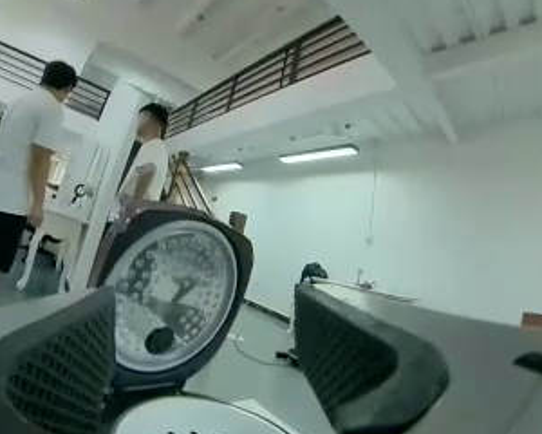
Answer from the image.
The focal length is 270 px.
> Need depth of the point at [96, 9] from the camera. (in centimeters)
The point at [96, 9] has a depth from the camera of 447.6 cm.
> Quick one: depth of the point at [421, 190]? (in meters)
Along the camera's viewing axis, the point at [421, 190] is 3.029 m out.
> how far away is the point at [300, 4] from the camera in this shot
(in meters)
The point at [300, 4] appears at a camera distance of 4.859 m.
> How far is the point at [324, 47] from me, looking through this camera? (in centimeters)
Seen from the camera, the point at [324, 47] lies at a depth of 285.7 cm.
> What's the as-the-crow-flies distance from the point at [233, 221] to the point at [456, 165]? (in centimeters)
Measured in 3D, the distance from the point at [233, 221] to the point at [456, 165] is 253.4 cm.
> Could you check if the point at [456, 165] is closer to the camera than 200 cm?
no
